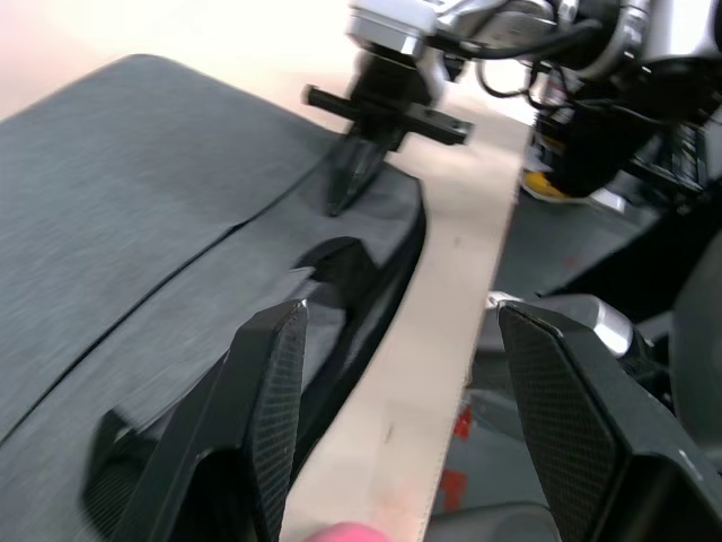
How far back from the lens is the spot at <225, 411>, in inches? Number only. 2.4
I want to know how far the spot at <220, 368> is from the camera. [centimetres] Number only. 7.0
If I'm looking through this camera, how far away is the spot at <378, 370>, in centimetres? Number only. 25.1
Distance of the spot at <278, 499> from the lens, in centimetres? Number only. 6.8
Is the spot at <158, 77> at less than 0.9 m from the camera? yes
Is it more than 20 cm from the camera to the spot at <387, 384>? yes
